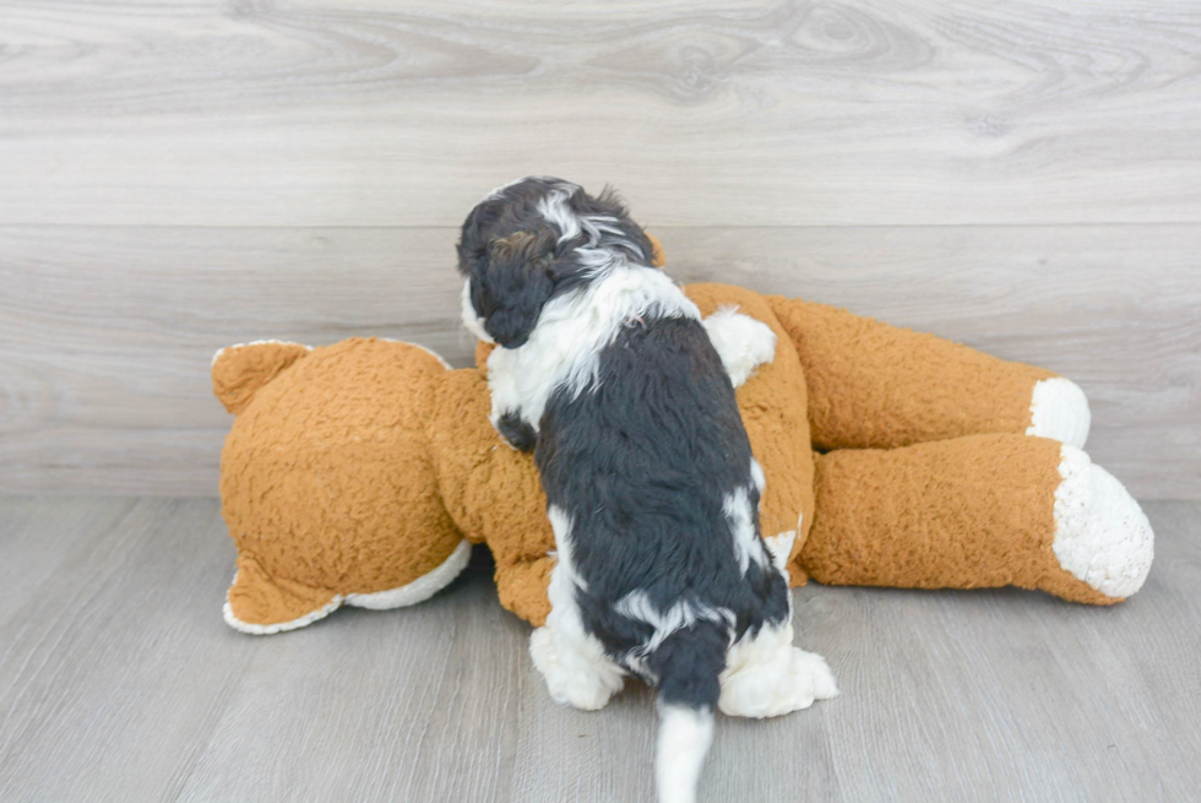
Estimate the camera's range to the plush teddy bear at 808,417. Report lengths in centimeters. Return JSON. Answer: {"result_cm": 82.9}
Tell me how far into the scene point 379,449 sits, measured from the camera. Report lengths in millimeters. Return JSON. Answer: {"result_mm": 774}
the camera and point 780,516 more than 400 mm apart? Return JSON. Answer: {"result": true}
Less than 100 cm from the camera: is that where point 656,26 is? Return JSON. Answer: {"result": true}
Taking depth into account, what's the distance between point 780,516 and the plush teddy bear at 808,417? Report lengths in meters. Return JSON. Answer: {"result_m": 0.101}
